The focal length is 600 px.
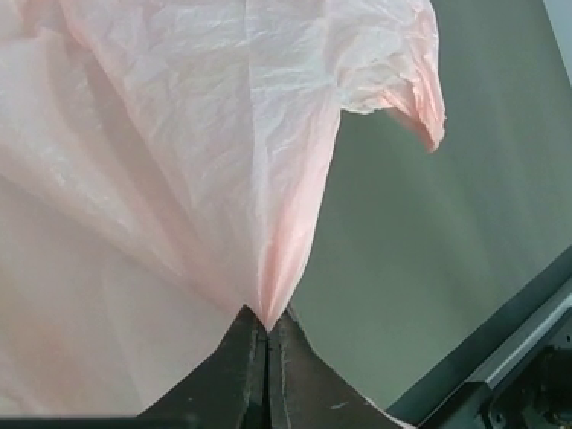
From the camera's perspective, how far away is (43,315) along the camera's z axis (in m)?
0.263

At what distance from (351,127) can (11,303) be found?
268 mm

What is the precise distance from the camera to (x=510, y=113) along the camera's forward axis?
592 mm

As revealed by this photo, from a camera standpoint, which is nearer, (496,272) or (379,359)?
(379,359)

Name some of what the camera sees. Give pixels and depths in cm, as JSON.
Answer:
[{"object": "bag", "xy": [226, 74], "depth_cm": 17.2}]

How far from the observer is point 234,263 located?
14.3 cm

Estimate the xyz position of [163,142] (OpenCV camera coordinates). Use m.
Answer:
(-0.034, -0.020, 0.168)

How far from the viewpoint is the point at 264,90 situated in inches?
6.56

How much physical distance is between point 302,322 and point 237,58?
0.766 feet

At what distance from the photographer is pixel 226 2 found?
0.612 feet

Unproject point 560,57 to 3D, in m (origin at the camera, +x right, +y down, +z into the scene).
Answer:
(0.310, -0.177, 0.690)

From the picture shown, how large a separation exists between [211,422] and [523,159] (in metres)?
0.575

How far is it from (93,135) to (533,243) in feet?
1.618

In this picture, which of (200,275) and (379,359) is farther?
(379,359)

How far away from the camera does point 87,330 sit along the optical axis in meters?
0.273

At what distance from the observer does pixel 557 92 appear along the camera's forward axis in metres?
0.668

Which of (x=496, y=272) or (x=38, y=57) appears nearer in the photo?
(x=38, y=57)

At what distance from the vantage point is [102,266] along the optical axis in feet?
0.909
